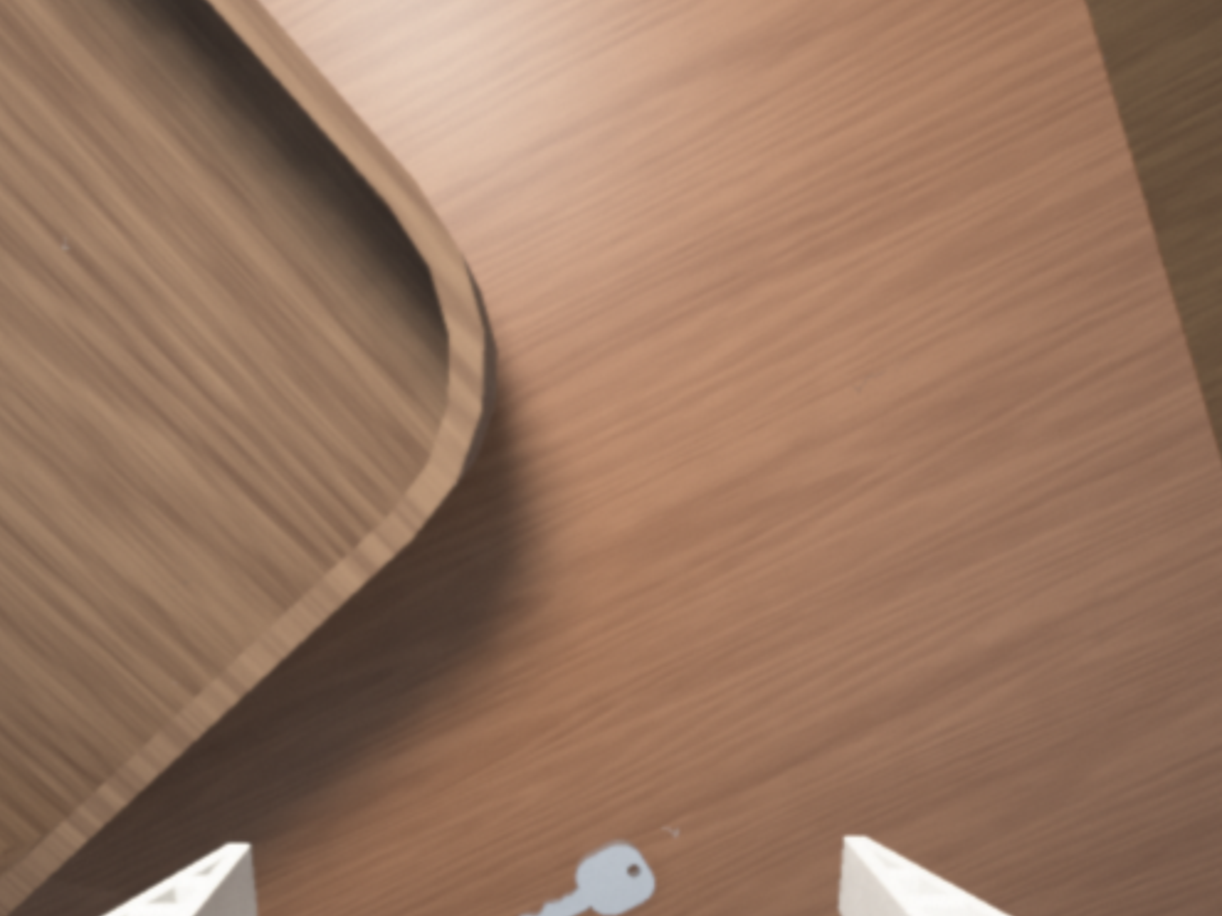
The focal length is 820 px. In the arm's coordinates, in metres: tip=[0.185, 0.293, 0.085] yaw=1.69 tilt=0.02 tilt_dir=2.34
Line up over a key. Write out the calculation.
Key: at (596, 887)
Where the gripper would land: (542, 698)
Error right in the image: about 0.014 m
Error up in the image: about -0.055 m
Image right, in the arm's axes = (cos(yaw), sin(yaw)) = (cos(1.69), sin(1.69)) = (-0.119, 0.993)
Image up, in the arm's axes = (-sin(yaw), cos(yaw)) = (-0.993, -0.119)
Move = error right * image right + error up * image up = 0.014 * (-0.119, 0.993) + (-0.055) * (-0.993, -0.119) = (0.053, 0.020) m
New position = tip + move = (0.185, 0.293) + (0.053, 0.020) = (0.238, 0.313) m
Distance to move = sqrt(0.053^2 + 0.020^2) = 0.057 m
Lined up before moving (within 0.02 m)? 0.057 >= 0.02, so no
